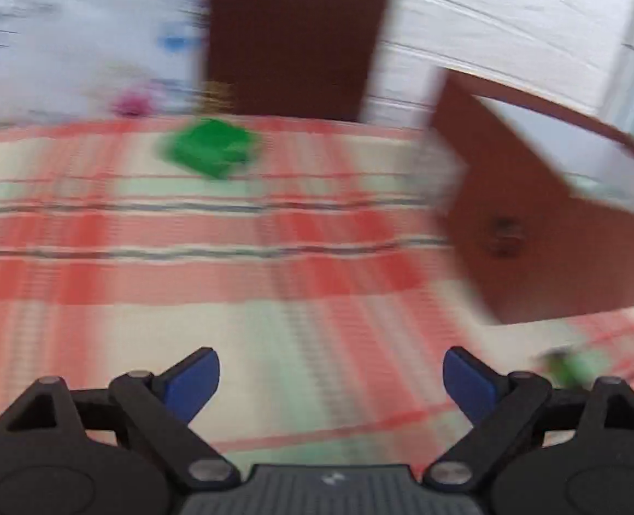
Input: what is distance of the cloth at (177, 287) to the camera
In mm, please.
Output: Roughly 216 mm from the viewpoint.
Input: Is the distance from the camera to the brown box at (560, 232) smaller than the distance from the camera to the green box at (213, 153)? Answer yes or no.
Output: Yes.
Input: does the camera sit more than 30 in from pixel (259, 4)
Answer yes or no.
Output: No.
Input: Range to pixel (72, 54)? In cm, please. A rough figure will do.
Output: It's roughly 32 cm from the lens.
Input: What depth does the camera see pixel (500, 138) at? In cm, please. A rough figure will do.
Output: Close to 23 cm.
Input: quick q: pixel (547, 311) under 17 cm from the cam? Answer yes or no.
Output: No.
